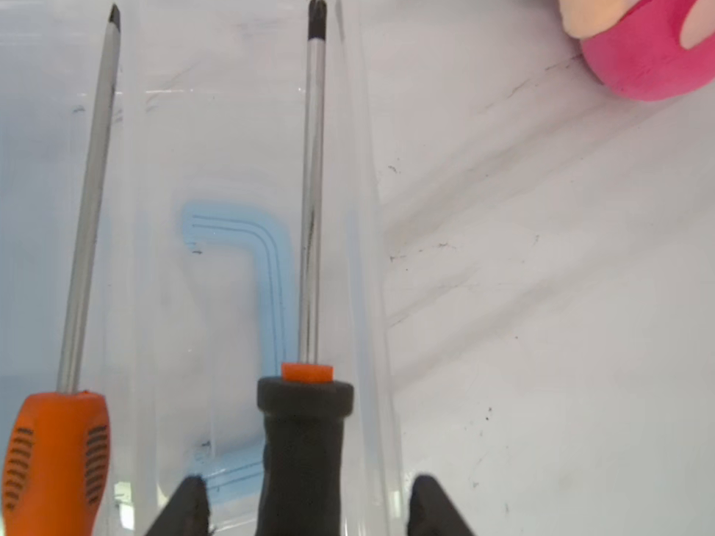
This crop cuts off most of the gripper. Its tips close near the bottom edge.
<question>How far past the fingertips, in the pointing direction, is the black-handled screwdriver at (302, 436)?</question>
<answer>About 23 mm.</answer>
